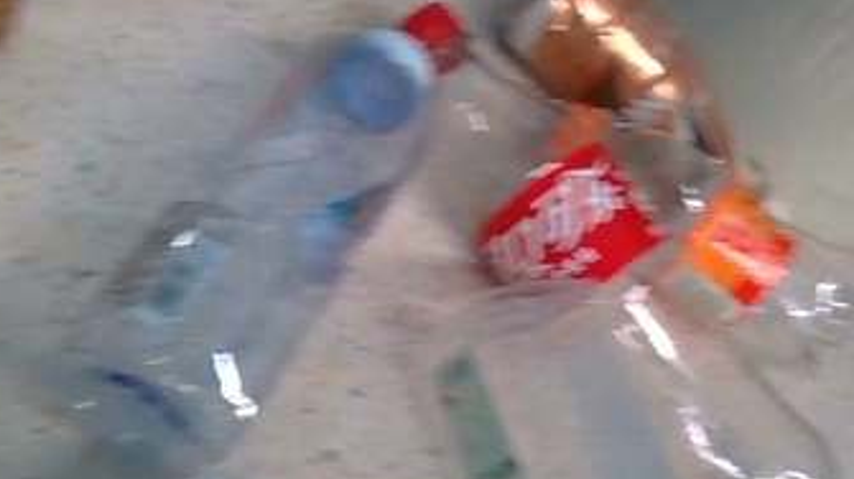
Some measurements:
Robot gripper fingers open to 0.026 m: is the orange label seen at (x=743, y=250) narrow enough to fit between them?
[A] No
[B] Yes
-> A
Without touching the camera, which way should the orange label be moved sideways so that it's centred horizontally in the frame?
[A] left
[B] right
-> A
